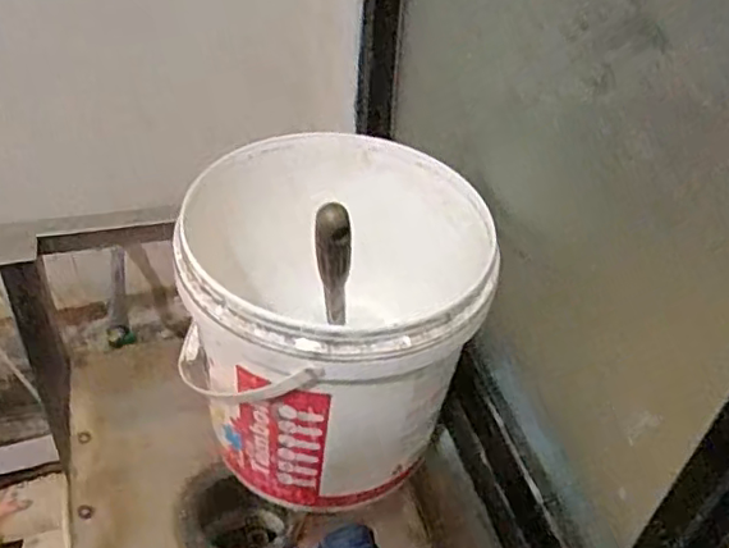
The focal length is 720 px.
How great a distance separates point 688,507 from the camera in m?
0.52

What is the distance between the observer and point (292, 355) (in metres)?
0.60

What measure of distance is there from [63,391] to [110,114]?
561 millimetres

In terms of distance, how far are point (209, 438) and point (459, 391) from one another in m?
0.30

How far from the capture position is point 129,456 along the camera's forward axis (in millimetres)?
832

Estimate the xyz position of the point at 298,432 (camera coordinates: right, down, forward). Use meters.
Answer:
(-0.063, 0.151, 0.692)

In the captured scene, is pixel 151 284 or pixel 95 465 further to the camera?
pixel 151 284

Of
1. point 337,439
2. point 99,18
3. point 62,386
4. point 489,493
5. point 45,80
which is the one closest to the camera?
point 337,439

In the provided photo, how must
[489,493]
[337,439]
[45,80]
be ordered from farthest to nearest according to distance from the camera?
[45,80]
[489,493]
[337,439]

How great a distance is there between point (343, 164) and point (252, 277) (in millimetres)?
224

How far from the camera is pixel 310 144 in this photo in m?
0.80

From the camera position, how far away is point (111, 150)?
4.298ft

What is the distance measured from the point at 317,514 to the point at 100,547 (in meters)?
0.23

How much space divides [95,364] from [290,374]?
1.370 feet

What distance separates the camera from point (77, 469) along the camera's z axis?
813 millimetres

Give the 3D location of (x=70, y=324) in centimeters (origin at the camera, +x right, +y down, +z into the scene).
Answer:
(-55.8, 9.6, 137.3)

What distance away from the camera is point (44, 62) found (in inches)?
45.27

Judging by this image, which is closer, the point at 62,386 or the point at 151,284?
the point at 62,386

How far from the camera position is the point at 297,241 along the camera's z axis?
3.012ft

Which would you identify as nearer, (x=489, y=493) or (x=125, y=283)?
(x=489, y=493)

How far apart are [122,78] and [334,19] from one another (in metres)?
0.36

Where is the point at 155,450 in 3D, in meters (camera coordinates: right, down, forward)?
(-0.244, 0.205, 0.841)

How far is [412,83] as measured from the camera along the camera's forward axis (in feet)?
3.56
